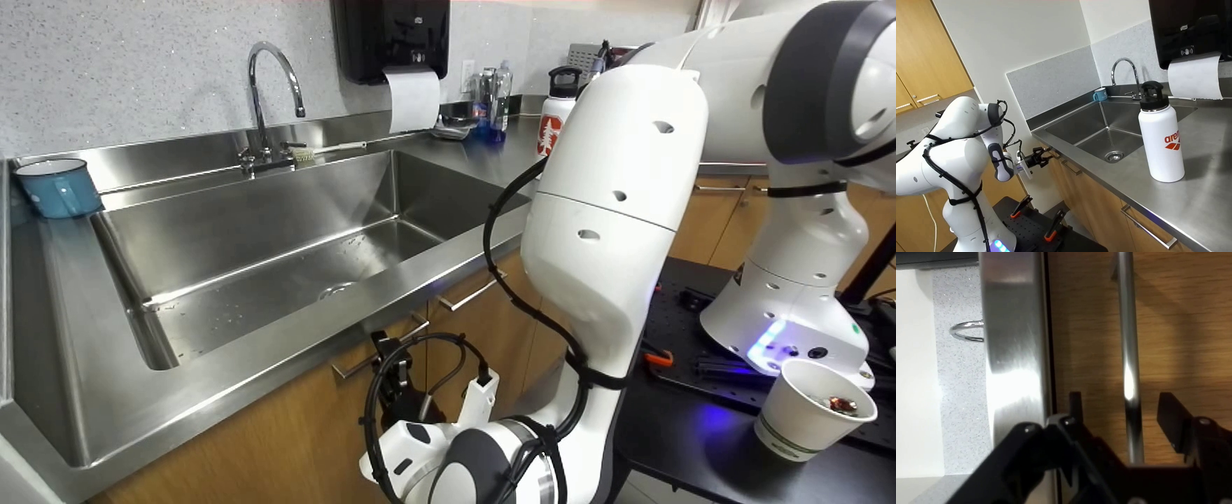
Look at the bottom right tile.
> What distance is the slim metal handle at pixel (1129, 346) from the camera at in inches? Round it.
6 inches.
> Tell me how far into the scene pixel (1154, 330) sits, measured from the camera. Use inches. Round it.
7 inches.
> Give me the depth of pixel (1178, 376). Use inches. Round it.
7 inches.
> Figure out whether pixel (940, 288) or pixel (1164, 443) is nearer the camera.
Pixel (1164, 443).
